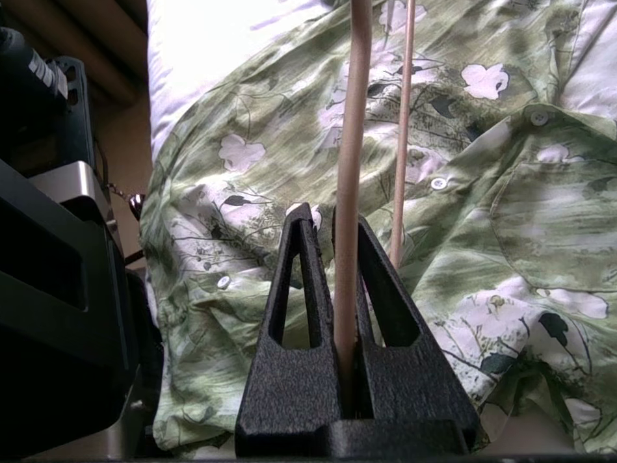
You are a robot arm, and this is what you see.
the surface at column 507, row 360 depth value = 25.0 cm
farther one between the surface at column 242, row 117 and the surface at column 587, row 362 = the surface at column 242, row 117
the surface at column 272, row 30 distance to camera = 49.0 cm
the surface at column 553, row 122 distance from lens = 33.7 cm
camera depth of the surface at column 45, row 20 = 119.3 cm
